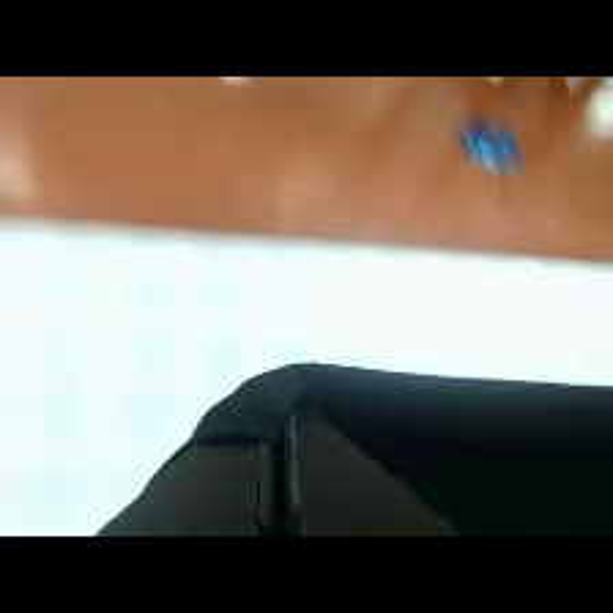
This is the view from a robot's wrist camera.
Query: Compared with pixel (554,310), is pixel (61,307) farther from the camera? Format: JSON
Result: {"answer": false}
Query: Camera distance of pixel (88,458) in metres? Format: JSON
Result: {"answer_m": 0.565}
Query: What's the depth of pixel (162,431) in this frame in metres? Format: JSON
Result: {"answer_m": 0.598}
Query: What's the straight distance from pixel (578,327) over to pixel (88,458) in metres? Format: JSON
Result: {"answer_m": 0.596}
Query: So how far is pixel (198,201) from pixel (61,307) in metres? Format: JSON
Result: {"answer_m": 0.213}
